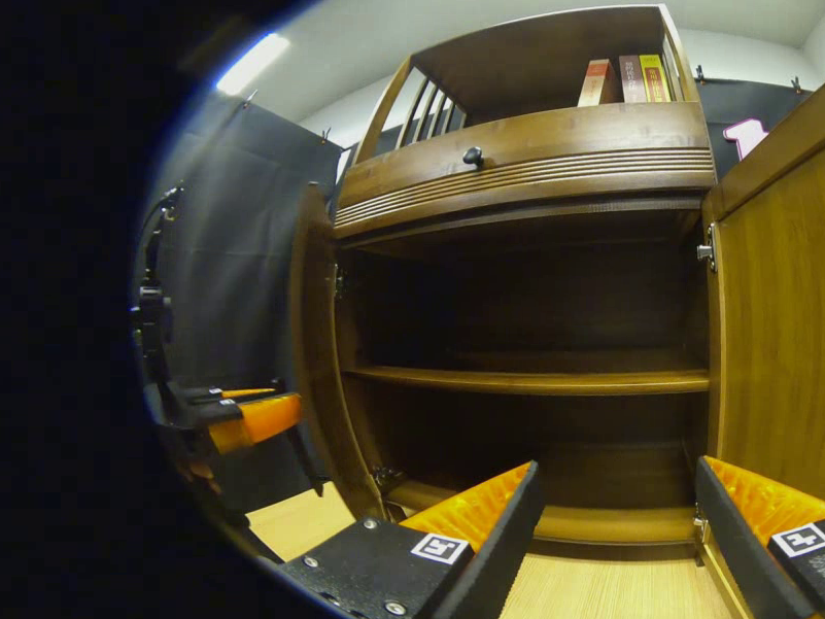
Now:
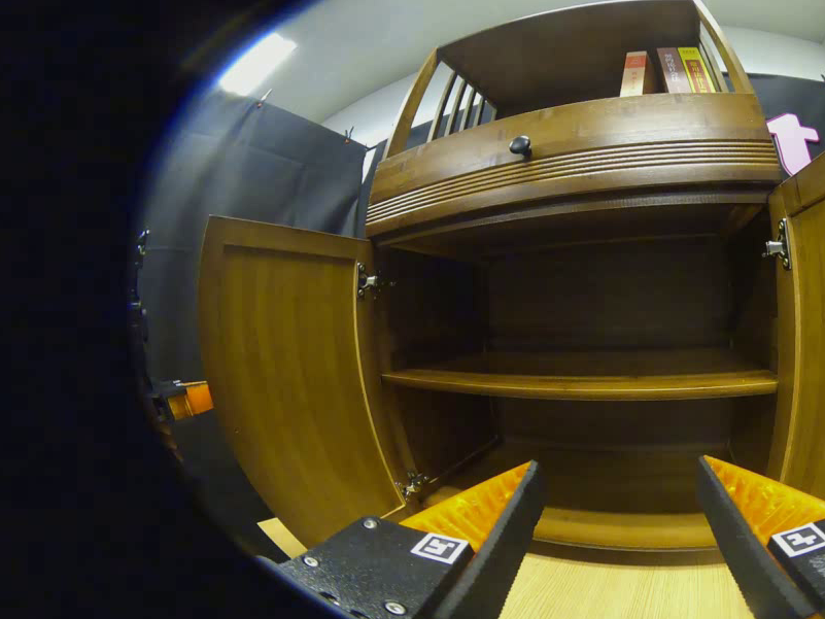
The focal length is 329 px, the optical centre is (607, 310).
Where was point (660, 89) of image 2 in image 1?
[617, 97]
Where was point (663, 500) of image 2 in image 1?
[616, 495]
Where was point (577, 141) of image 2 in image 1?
[528, 151]
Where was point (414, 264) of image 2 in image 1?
[380, 266]
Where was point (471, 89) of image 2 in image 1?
[441, 94]
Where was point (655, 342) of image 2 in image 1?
[609, 342]
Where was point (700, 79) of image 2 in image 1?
[657, 87]
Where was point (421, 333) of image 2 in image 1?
[385, 331]
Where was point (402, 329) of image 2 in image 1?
[367, 327]
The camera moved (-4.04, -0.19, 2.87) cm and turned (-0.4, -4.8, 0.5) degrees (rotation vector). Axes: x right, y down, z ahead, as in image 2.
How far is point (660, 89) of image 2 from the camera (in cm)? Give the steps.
In image 1: (617, 97)
Lens distortion: too large to triangulate
Estimated depth ≈ 53.7 cm
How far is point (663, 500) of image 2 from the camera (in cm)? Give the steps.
In image 1: (616, 495)
Lens distortion: too large to triangulate
Estimated depth ≈ 54.4 cm
